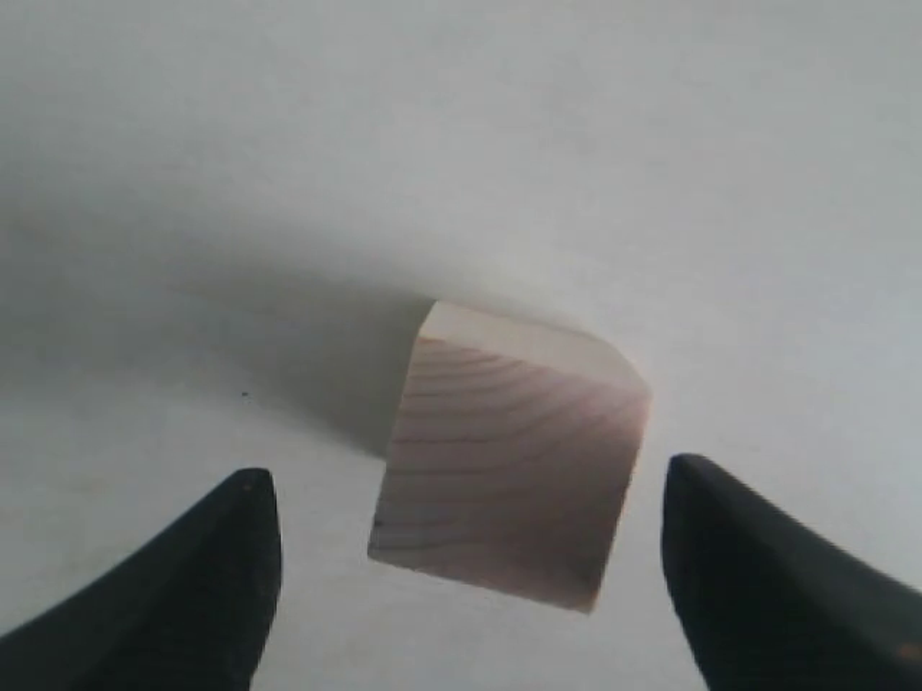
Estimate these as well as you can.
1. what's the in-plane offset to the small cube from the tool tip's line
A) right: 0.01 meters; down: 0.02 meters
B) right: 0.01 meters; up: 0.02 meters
B) right: 0.01 meters; up: 0.02 meters
